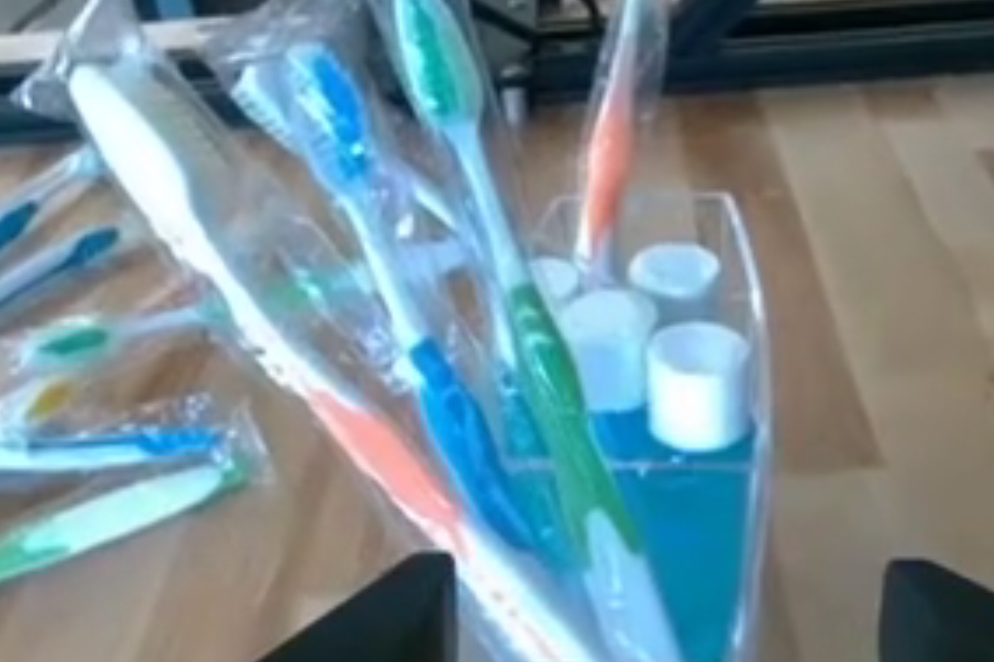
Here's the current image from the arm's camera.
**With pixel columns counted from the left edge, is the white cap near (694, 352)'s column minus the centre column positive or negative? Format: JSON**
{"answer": "positive"}

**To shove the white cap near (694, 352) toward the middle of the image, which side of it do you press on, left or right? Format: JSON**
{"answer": "right"}

